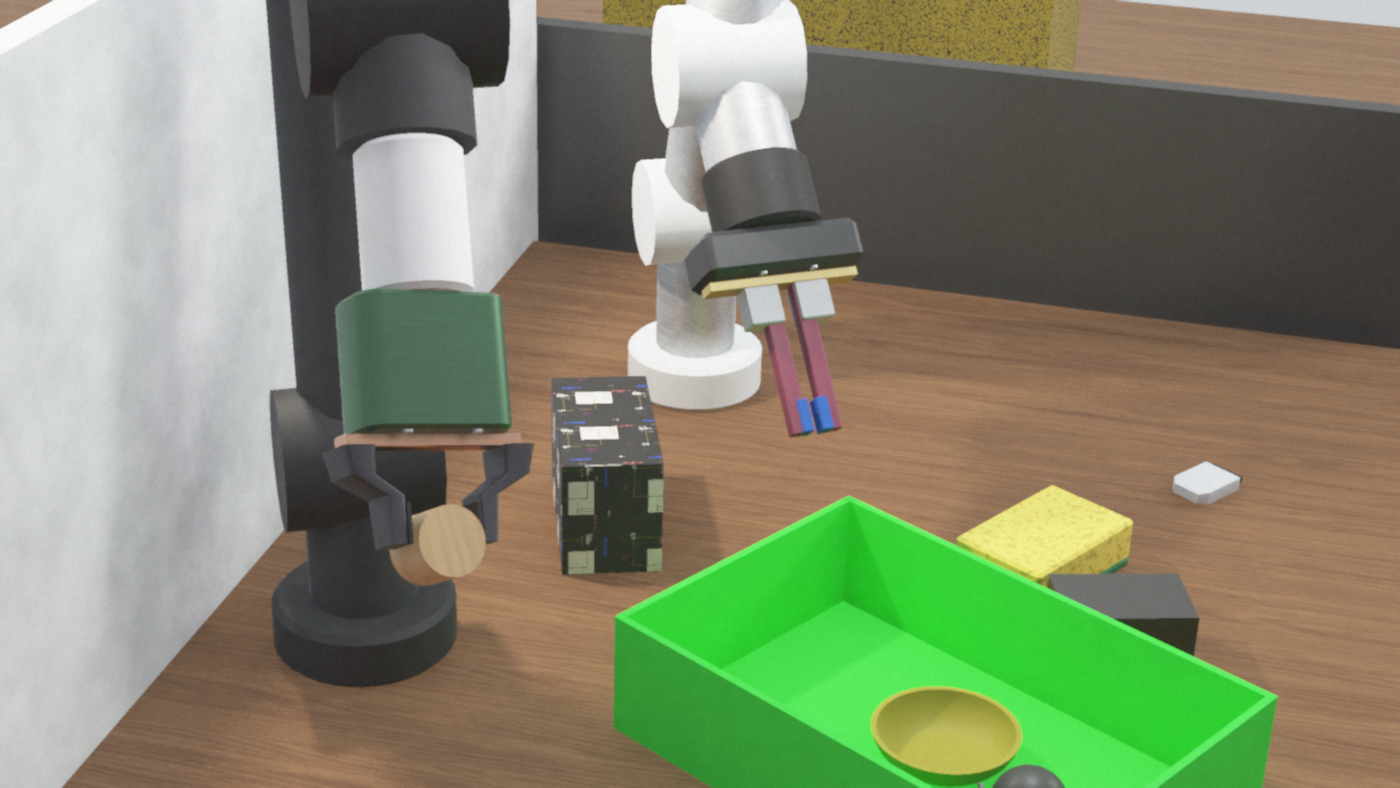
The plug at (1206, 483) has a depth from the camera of 1.52 meters.
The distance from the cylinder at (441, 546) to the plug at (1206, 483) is 0.72 meters.
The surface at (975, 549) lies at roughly 1.39 meters from the camera.
